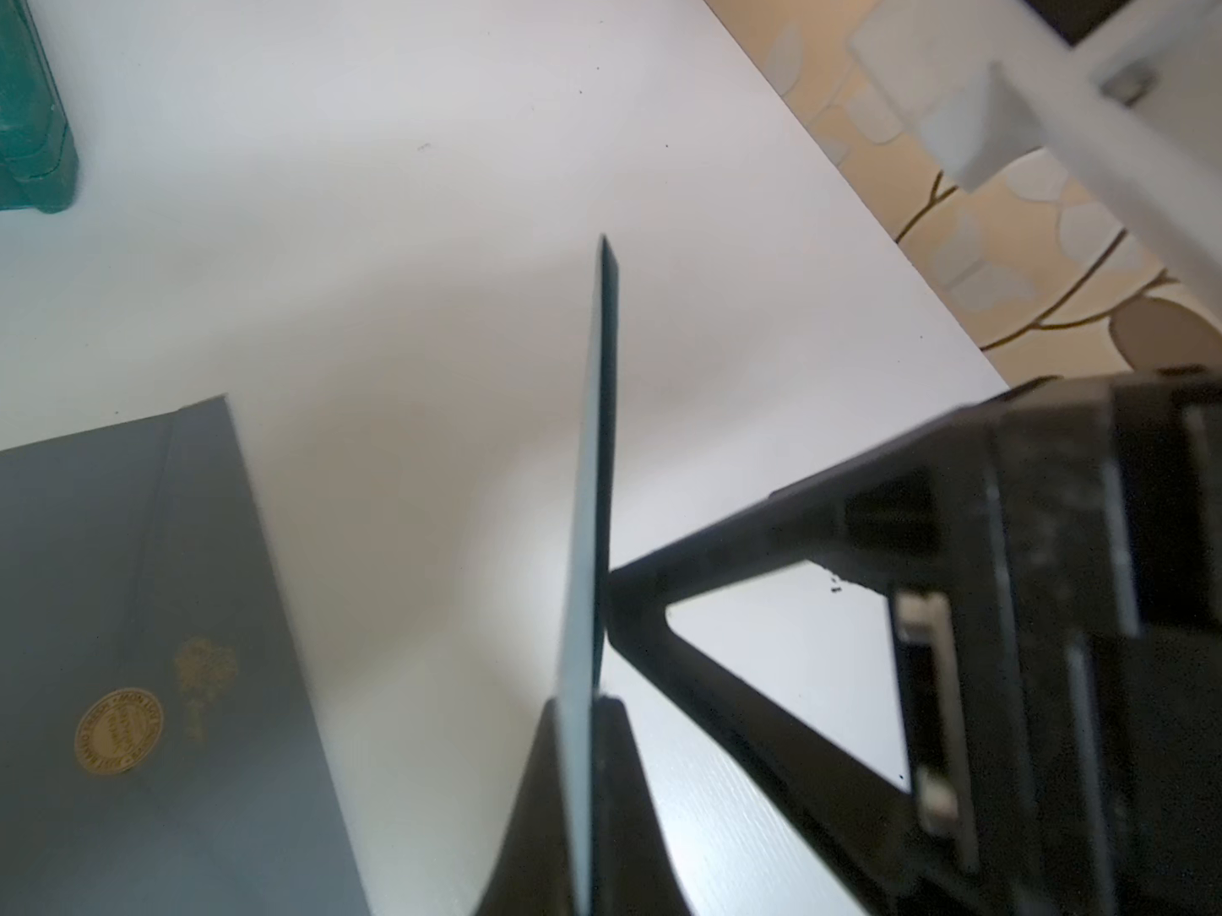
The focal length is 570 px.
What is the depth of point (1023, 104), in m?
0.101
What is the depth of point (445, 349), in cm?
30.3
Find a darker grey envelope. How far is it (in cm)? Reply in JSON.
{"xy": [83, 580], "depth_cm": 21.1}
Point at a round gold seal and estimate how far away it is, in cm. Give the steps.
Location: (122, 723)
Endpoints: (93, 705), (145, 757)
Size in pixels = √((145 − 93)² + (757 − 705)²) = 74 px
Physical size ≈ 2.5 cm
Distance from the camera = focal length × physical size ÷ size in pixels = 570 × 2.5 ÷ 74 = 19.3 cm
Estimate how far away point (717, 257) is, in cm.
41.5
